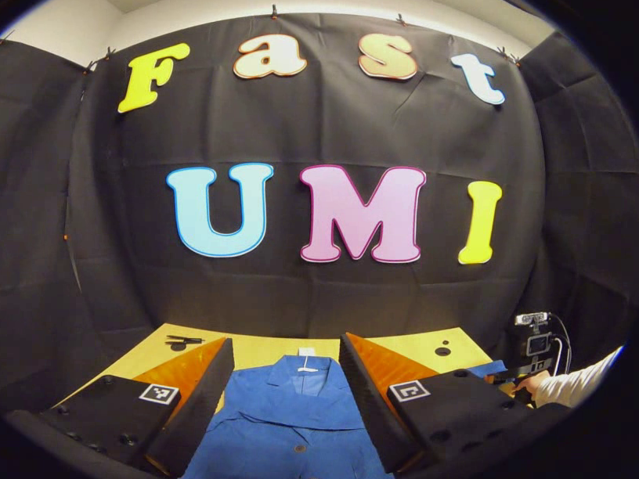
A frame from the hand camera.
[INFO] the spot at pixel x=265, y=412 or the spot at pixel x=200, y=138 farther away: The spot at pixel x=200, y=138
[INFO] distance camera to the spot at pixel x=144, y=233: 687 mm
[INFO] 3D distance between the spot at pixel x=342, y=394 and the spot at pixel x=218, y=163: 766 mm
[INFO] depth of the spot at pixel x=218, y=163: 653 mm
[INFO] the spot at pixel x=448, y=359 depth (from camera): 618 mm
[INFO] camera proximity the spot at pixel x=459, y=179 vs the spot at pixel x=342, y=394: The spot at pixel x=342, y=394
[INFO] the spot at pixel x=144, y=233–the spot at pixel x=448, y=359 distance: 1087 mm
